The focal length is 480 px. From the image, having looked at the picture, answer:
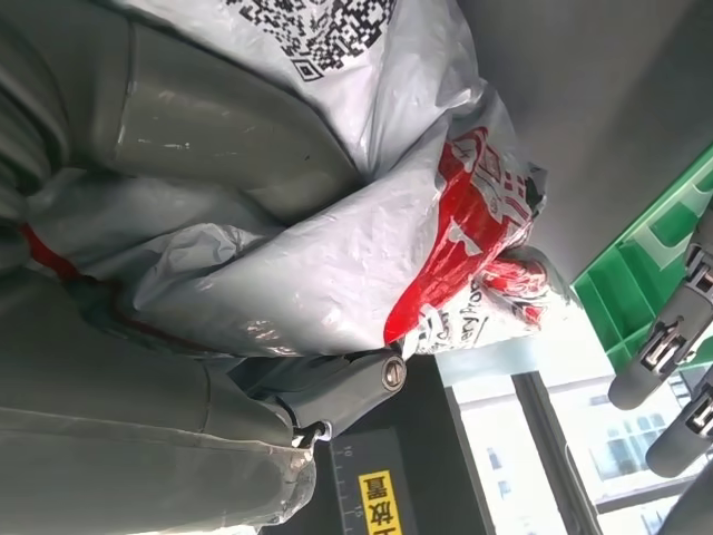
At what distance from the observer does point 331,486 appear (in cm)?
28.9

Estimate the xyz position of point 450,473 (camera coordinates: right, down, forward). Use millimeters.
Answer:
(59, 129, 297)

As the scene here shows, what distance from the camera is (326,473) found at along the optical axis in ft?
0.959

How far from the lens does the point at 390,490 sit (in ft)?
0.951

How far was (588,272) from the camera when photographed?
15.90 inches

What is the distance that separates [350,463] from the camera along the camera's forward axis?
0.296 meters

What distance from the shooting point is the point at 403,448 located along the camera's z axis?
0.302 meters

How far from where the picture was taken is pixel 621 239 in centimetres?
35.9

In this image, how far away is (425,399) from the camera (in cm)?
31.8

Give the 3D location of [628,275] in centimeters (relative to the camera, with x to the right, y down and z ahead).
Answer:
(20.9, 0.7, 36.4)

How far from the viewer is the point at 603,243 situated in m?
0.376

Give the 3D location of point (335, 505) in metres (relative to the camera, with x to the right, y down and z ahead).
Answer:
(-0.012, 0.142, 0.284)
